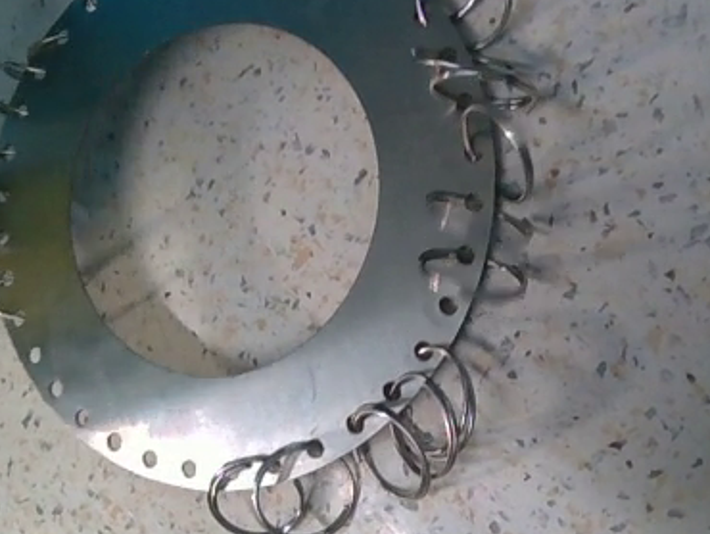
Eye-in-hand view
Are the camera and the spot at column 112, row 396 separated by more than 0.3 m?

No

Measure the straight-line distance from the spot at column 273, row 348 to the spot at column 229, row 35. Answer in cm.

Approx. 9 cm

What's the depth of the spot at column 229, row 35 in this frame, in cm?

Approx. 21 cm

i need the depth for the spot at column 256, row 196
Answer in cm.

Approx. 20 cm

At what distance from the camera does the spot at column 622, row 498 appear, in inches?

Approx. 6 in

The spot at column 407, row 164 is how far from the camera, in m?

Approx. 0.18 m

